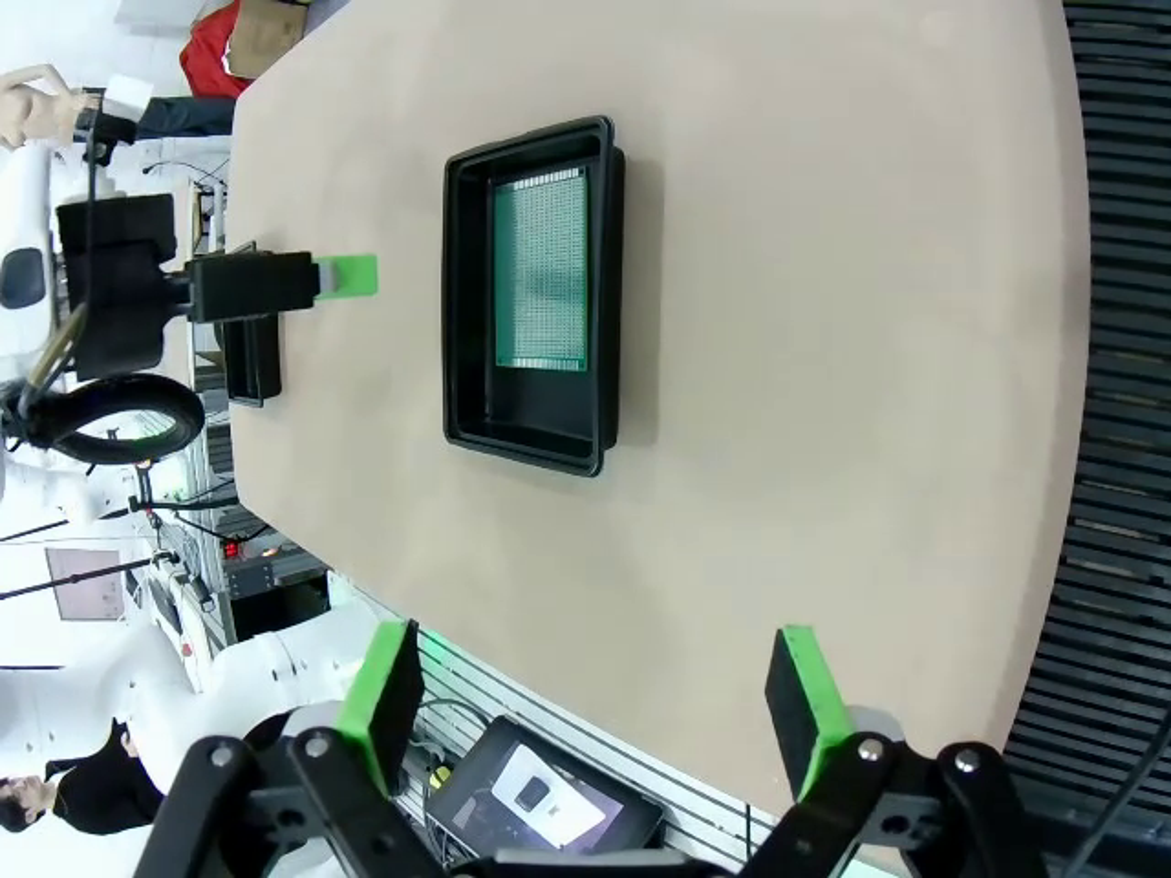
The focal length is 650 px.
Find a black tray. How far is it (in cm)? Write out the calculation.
Location: (531, 392)
Edges: (527, 462), (535, 133)
Span in pixels = √((535 − 527)² + (462 − 133)²) = 329 px
True span ≈ 19.2 cm
Depth = focal length × true span / span in pixels = 650 × 19.2 / 329 = 37.9 cm
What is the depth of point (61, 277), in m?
0.221
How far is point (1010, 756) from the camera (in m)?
0.214
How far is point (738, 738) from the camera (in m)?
0.341
